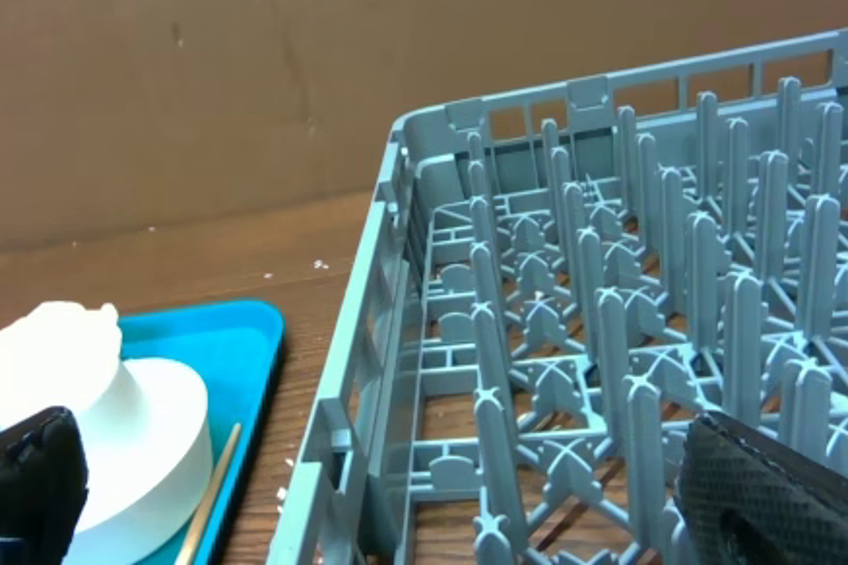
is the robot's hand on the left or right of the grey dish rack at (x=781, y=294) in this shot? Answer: left
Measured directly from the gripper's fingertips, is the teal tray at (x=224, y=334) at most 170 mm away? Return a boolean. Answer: False
